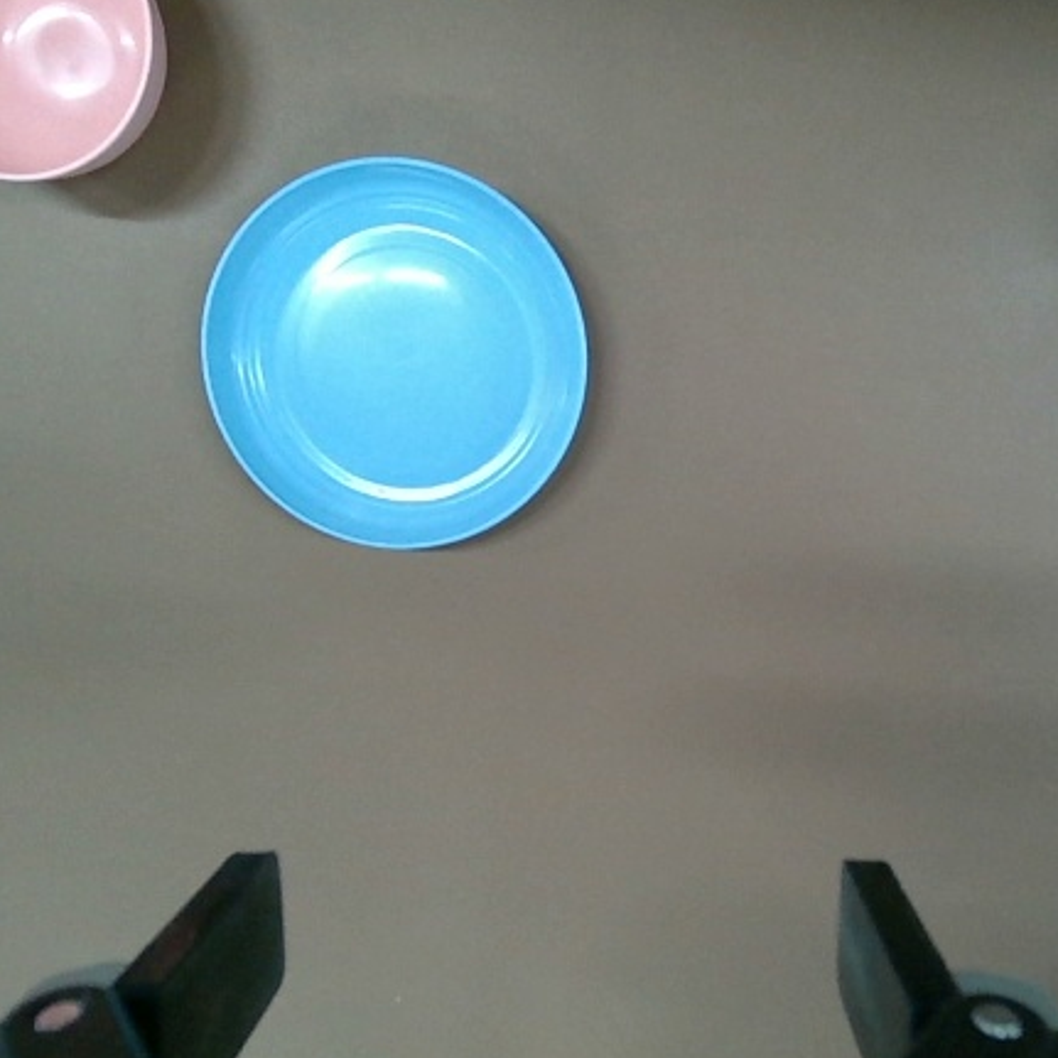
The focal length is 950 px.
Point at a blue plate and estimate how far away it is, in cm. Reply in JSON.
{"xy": [393, 347], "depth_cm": 50.6}
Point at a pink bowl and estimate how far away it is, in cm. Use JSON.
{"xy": [18, 55], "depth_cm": 46.9}
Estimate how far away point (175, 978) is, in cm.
11.5
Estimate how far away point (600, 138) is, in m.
0.491
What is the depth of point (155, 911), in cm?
57.8
